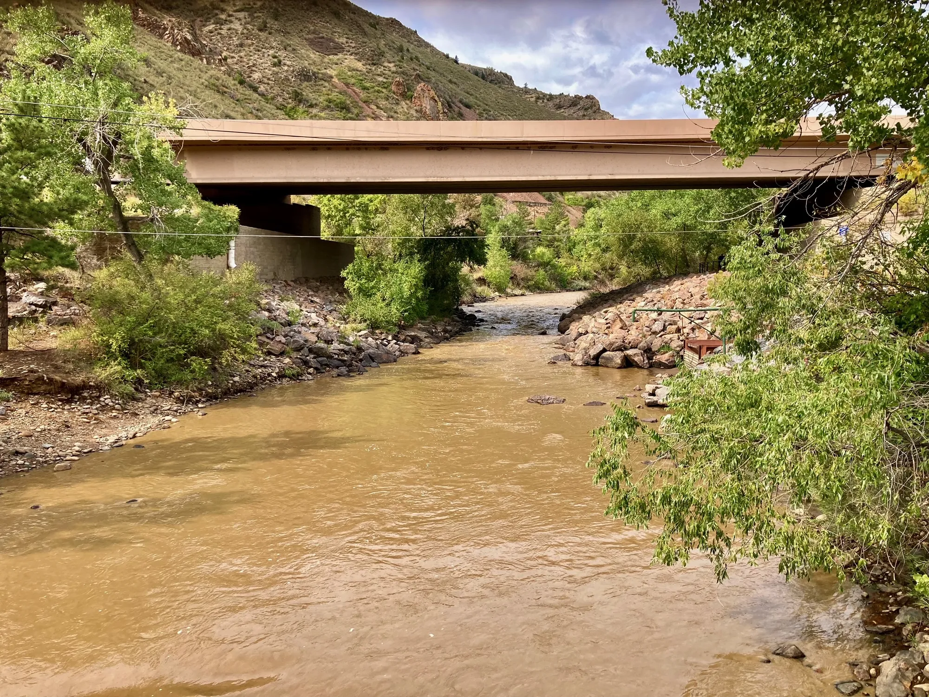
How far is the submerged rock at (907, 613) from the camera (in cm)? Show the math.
Endpoints: (896, 615), (923, 619)
Actual span ≈ 25.9 cm
Span in the image = √((923 − 896)² + (619 − 615)²) = 27 px
Focal length ≈ 690 px
Distance from the camera = focal length × actual span / span in the image = 690 × 25.9 / 27 = 661.9 cm
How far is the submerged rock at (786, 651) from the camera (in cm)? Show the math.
Endpoints: (773, 650), (805, 656)
Actual span ≈ 30.2 cm
Span in the image = √((805 − 773)² + (656 − 650)²) = 33 px
Distance from the camera = focal length × actual span / span in the image = 690 × 30.2 / 33 = 631.5 cm
